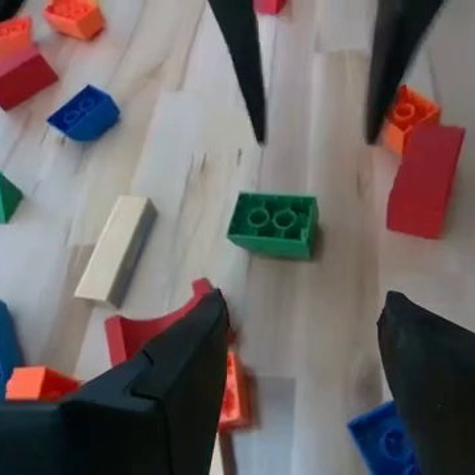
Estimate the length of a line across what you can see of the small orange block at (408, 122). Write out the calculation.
Physical span ≈ 3.9 cm
Endpoints: (392, 151), (424, 97)
Apparent span = √((424 - 392)² + (151 - 97)²) = 63 px
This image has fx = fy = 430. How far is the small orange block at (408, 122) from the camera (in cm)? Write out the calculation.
Depth = focal length × physical span / apparent span = 430 × 3.9 / 63 = 26.6 cm
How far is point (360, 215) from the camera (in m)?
0.26
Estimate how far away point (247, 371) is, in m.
0.23
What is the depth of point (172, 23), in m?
0.42
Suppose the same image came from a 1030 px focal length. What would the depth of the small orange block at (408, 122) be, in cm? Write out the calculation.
Depth = focal length × physical span / apparent span = 1030 × 3.9 / 63 = 63.8 cm
